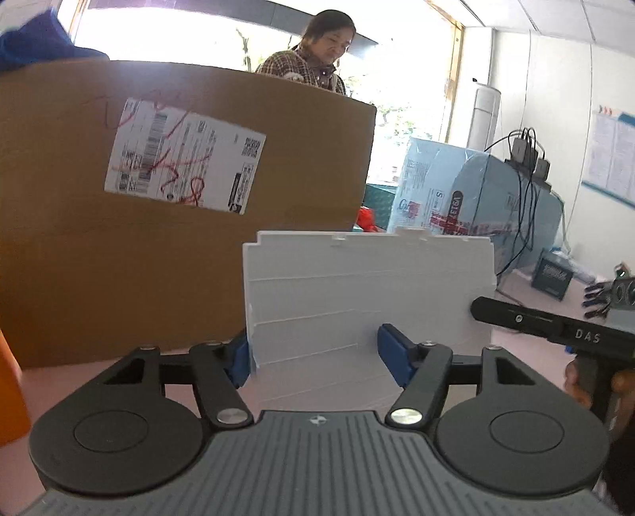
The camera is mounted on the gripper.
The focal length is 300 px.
- From where this photo was taken, how far away is the surface at [137, 145]?
- 189 mm
- From where this photo was taken, how far away is the surface at [526, 315]?
- 171 mm
- From where this photo was taken, how far away is the surface at [116, 209]?
- 198 mm
- From where this photo was taken, how far away is the surface at [154, 191]?
- 212 mm
- From where this photo was taken, how far away is the surface at [528, 188]?
- 602 mm
